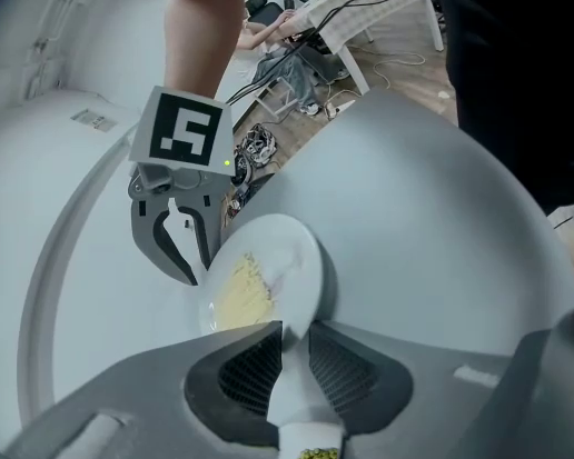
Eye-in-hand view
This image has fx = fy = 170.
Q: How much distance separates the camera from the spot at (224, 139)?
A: 14.9cm
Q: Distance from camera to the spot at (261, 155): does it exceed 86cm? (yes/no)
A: yes
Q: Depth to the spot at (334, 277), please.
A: 11.3cm
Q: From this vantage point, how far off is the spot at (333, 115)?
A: 123.0cm
